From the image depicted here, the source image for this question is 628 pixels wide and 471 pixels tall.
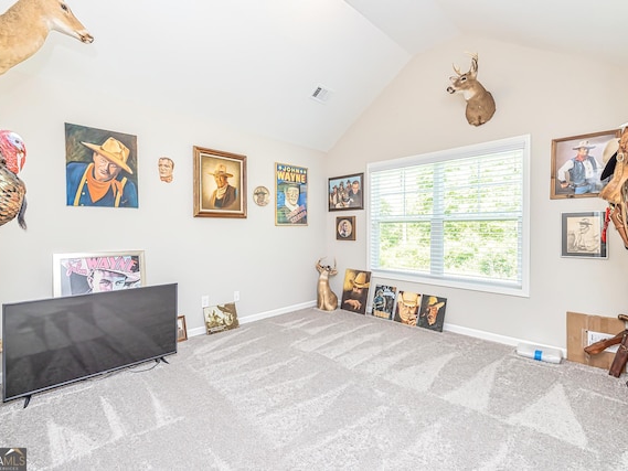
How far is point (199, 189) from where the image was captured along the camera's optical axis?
3.43 m

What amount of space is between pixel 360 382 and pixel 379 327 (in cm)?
137

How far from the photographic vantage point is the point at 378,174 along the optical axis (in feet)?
14.0

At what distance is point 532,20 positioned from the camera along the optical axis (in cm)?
248

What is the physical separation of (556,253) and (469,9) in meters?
2.25

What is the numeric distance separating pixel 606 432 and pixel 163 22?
4.00m

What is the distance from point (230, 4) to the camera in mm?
2560

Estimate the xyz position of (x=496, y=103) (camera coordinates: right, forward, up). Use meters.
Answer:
(1.81, 3.24, 1.31)

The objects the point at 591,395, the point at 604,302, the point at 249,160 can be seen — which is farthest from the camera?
the point at 249,160

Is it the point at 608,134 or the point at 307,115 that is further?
the point at 307,115

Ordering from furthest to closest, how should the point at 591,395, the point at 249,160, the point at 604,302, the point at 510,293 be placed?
the point at 249,160 > the point at 510,293 > the point at 604,302 > the point at 591,395

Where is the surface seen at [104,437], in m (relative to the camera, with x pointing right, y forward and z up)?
(-1.17, 1.79, -1.13)

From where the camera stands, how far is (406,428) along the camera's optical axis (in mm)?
1898

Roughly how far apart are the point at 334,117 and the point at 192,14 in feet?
6.96

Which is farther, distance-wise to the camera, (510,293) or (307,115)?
(307,115)

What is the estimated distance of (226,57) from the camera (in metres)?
2.97

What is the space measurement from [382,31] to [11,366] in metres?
4.18

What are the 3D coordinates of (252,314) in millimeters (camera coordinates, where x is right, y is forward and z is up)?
(-762, 3977, -978)

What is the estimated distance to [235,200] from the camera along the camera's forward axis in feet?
12.4

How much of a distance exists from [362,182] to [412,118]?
998mm

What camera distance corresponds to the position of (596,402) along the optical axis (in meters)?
2.17

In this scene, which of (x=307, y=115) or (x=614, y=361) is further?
(x=307, y=115)

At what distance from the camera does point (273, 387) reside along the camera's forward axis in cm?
237
